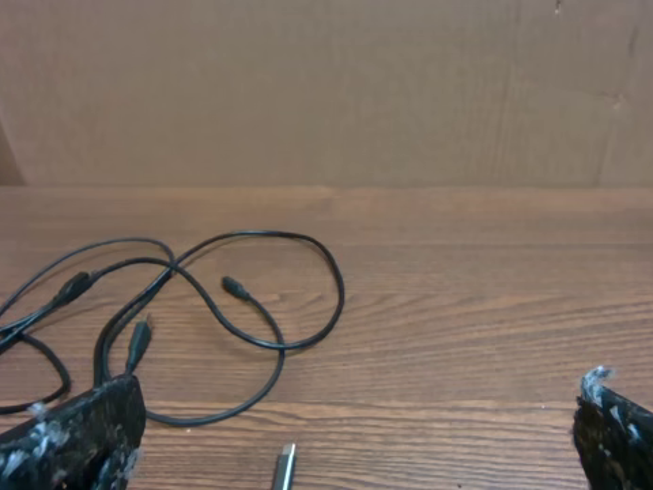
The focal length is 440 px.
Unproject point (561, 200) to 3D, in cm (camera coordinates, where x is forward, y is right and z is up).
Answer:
(54.8, 30.5, 5.8)

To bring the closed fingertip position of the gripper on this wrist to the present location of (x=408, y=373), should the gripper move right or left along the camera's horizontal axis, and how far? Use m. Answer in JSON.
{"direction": "right", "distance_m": 0.052}

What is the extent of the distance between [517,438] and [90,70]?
24.56 inches

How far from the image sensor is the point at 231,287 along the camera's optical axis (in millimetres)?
410

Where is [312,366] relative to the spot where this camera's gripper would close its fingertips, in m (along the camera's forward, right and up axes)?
(0.233, -0.018, -0.056)

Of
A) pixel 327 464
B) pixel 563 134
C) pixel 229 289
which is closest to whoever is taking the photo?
pixel 327 464

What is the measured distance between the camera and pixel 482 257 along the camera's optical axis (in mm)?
441

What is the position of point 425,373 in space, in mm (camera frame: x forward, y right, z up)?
(314, 72, -93)

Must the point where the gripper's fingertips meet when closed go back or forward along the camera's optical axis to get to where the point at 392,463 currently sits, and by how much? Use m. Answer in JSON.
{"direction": "forward", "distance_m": 0.163}

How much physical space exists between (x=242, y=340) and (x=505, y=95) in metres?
0.44

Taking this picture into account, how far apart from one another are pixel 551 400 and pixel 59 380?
347 millimetres

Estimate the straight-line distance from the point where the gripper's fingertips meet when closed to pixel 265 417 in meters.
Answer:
0.22

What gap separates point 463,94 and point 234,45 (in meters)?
0.29

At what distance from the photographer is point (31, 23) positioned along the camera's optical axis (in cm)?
56.2

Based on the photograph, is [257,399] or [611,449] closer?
[611,449]

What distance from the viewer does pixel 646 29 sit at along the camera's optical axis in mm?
488

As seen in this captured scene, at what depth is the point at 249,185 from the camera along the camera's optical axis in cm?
63.7

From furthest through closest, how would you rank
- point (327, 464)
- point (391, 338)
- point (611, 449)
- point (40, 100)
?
point (40, 100) > point (391, 338) > point (327, 464) > point (611, 449)

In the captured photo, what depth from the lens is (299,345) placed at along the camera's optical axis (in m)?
0.34

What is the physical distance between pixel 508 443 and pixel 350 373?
115mm

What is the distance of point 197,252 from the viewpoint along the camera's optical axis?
48.3cm

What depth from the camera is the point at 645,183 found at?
0.58m

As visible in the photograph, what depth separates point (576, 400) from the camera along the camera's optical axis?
282 mm

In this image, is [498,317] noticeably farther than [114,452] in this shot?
Yes

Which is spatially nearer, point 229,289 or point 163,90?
point 229,289

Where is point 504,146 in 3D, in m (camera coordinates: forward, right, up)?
(0.573, 0.238, 0.132)

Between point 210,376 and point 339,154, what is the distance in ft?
1.20
